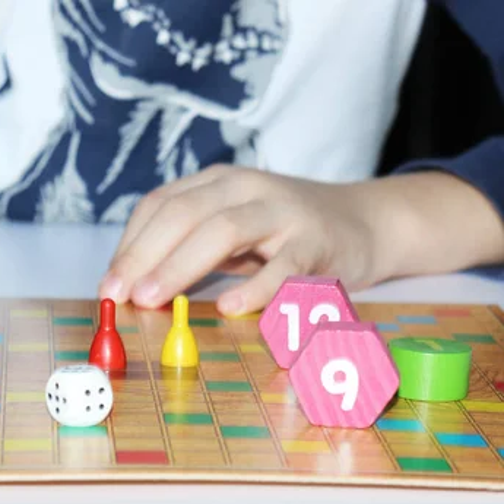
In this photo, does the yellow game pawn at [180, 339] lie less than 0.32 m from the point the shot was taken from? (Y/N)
N

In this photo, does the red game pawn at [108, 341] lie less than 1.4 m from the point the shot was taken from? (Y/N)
Y

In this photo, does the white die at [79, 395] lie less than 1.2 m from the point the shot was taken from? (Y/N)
Y

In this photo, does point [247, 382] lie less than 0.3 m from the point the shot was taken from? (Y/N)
N

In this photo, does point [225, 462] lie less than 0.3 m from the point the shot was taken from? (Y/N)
N

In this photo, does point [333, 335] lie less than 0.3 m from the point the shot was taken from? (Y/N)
N

